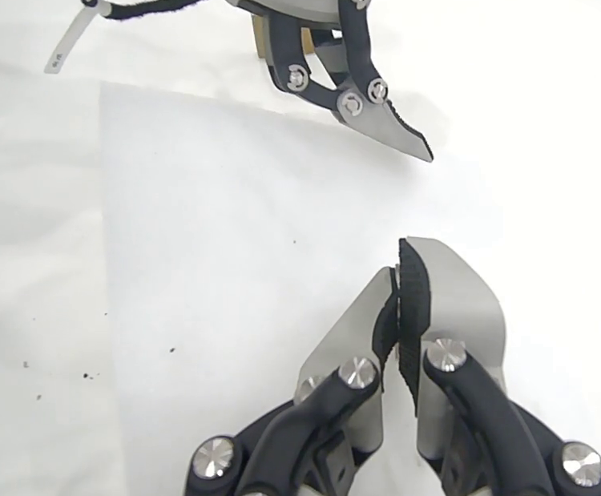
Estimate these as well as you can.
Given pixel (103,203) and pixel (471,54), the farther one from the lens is pixel (471,54).
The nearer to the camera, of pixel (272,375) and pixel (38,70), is pixel (272,375).
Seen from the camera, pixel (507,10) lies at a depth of 0.312m.
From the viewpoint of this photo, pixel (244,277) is 0.209m away.
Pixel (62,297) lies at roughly 0.208m from the camera.
